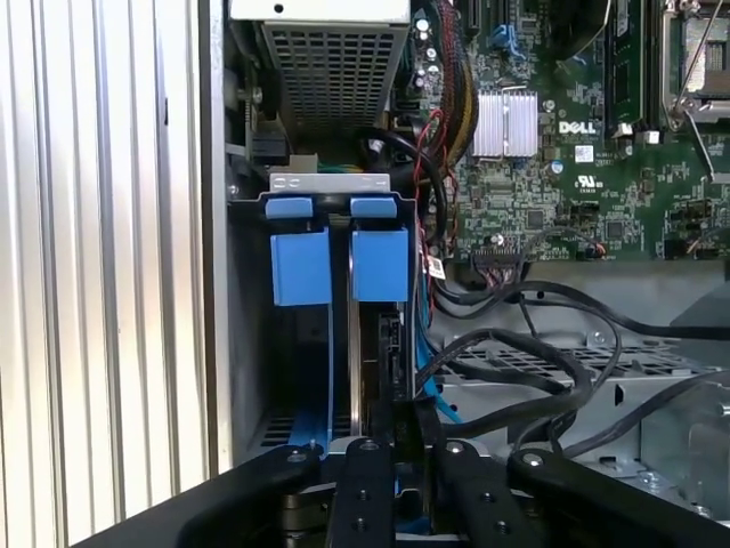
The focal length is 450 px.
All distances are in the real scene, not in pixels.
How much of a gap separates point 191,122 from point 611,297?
32.6 cm

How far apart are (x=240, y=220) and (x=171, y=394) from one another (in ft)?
0.63

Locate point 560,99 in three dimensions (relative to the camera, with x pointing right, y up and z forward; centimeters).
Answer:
(13.6, 12.5, 31.1)

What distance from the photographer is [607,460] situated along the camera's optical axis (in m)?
0.24

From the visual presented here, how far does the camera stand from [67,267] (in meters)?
0.30

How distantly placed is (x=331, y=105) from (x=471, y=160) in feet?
0.38

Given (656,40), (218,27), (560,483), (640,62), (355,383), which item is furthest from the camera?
(656,40)

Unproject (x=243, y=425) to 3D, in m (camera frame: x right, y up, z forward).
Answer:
(-0.052, -0.062, 0.193)

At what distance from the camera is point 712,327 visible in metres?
0.26

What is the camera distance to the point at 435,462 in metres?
0.11

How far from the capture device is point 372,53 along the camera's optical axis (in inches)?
6.99

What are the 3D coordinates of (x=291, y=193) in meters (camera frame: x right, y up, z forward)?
(-0.027, 0.032, 0.166)

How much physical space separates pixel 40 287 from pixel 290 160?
20.9cm

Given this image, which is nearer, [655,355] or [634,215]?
[655,355]

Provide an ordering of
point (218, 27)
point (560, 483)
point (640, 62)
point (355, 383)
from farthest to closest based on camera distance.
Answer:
1. point (640, 62)
2. point (355, 383)
3. point (218, 27)
4. point (560, 483)

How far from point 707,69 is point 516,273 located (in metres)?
0.20

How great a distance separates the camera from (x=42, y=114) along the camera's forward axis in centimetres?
29.6

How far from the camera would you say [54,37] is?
0.30 metres

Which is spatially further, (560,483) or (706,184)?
(706,184)

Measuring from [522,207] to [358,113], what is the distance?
0.446 feet

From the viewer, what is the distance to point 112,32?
0.30 m

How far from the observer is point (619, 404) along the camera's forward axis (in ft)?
0.78
